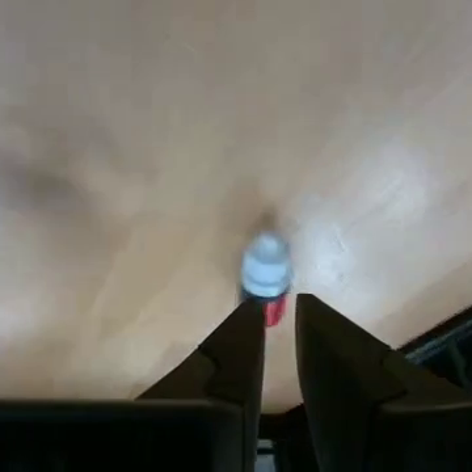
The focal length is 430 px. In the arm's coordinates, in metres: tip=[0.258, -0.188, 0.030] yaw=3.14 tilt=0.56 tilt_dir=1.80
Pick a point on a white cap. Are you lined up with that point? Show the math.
White cap: at (265, 268)
Spot straight below the gripper: (252, 199)
Gap right in the image ~ 0.003 m
Gap up in the image ~ -0.025 m
Image right, in the arm's axes = (cos(yaw), sin(yaw)) = (cos(3.14), sin(3.14)) = (-1.000, 0.002)
Image up, in the arm's axes = (-sin(yaw), cos(yaw)) = (-0.002, -1.000)
Move = gap right * image right + gap up * image up = 0.003 * (-1.000, 0.002) + (-0.025) * (-0.002, -1.000) = (-0.003, 0.025) m
New position = tip + move = (0.258, -0.188) + (-0.003, 0.025) = (0.255, -0.163) m
Distance to move = sqrt((-0.003)**2 + 0.025**2) = 0.025 m
Lined up (within 0.02 m)? 0.025 >= 0.02, so no
